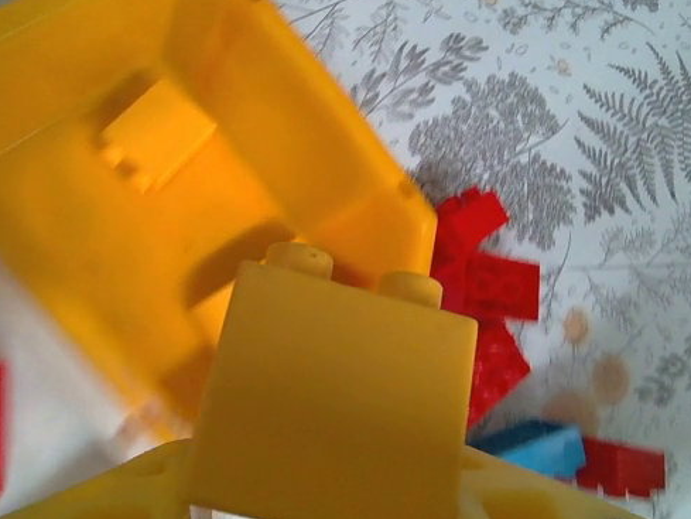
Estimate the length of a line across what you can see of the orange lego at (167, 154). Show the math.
Real size ~ 12.2 cm
Edges: (12, 272), (307, 50)
Apparent size = sqrt((307 - 12)**2 + (272 - 50)**2) = 369 px
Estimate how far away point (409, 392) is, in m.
0.072
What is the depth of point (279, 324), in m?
0.073
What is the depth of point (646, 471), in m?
0.262
